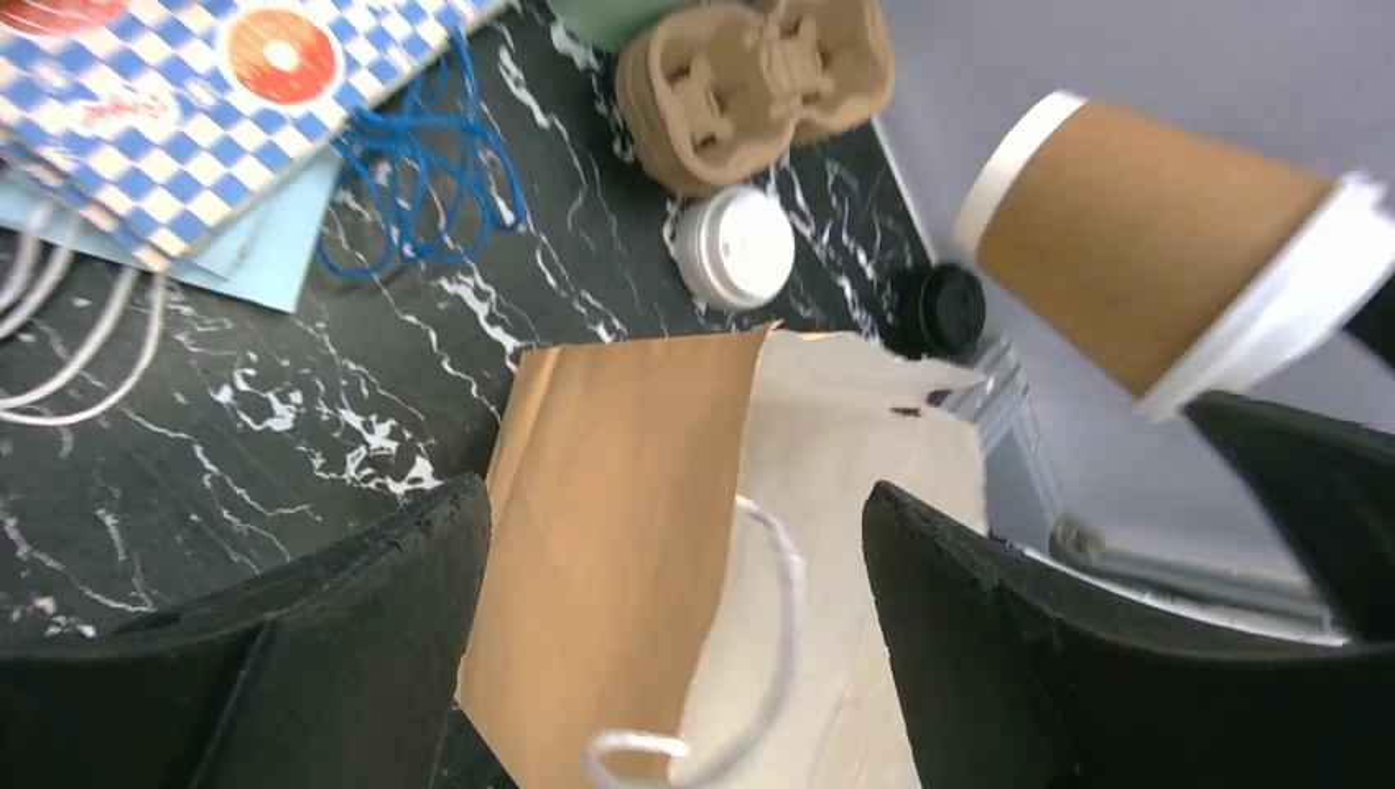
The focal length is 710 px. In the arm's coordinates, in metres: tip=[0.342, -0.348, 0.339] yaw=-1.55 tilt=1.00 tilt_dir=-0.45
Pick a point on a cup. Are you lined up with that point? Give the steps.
Cup: pixel (1188, 253)
Spot straight below the gripper: (363, 418)
Error right in the picture ≈ 0.151 m
Error up in the picture ≈ 0.059 m
Picture right, in the arm's axes = (cos(yaw), sin(yaw)) = (cos(-1.55), sin(-1.55)) = (0.021, -1.000)
Picture up, in the arm's axes = (-sin(yaw), cos(yaw)) = (1.000, 0.021)
Move = error right × picture right + error up × picture up = 0.151 × (0.021, -1.000) + 0.059 × (1.000, 0.021) = (0.062, -0.150) m
Goal = tip + move = (0.342, -0.348) + (0.062, -0.150) = (0.404, -0.498) m
Length of the move = √(0.062² + (-0.150)²) = 0.162 m
Lined up (within 0.02 m)? 0.162 ≥ 0.02, so no
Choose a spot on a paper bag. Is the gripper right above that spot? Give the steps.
Paper bag: pixel (627, 617)
Spot straight below the gripper: (363, 418)
Error right in the picture ≈ 0.056 m
Error up in the picture ≈ -0.070 m
Picture right, in the arm's axes = (cos(yaw), sin(yaw)) = (cos(-1.55), sin(-1.55)) = (0.021, -1.000)
Picture up, in the arm's axes = (-sin(yaw), cos(yaw)) = (1.000, 0.021)
Move = error right × picture right + error up × picture up = 0.056 × (0.021, -1.000) + (-0.070) × (1.000, 0.021) = (-0.069, -0.057) m
Goal = tip + move = (0.342, -0.348) + (-0.069, -0.057) = (0.273, -0.405) m
Length of the move = √((-0.069)² + (-0.057)²) = 0.089 m
Lined up (within 0.02 m)? 0.089 ≥ 0.02, so no
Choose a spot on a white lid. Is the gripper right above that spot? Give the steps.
White lid: pixel (747, 239)
Spot straight below the gripper: (363, 418)
Error right in the picture ≈ 0.253 m
Error up in the picture ≈ 0.126 m
Picture right, in the arm's axes = (cos(yaw), sin(yaw)) = (cos(-1.55), sin(-1.55)) = (0.021, -1.000)
Picture up, in the arm's axes = (-sin(yaw), cos(yaw)) = (1.000, 0.021)
Move = error right × picture right + error up × picture up = 0.253 × (0.021, -1.000) + 0.126 × (1.000, 0.021) = (0.131, -0.250) m
Goal = tip + move = (0.342, -0.348) + (0.131, -0.250) = (0.473, -0.598) m
Length of the move = √(0.131² + (-0.250)²) = 0.282 m
Lined up (within 0.02 m)? 0.282 ≥ 0.02, so no
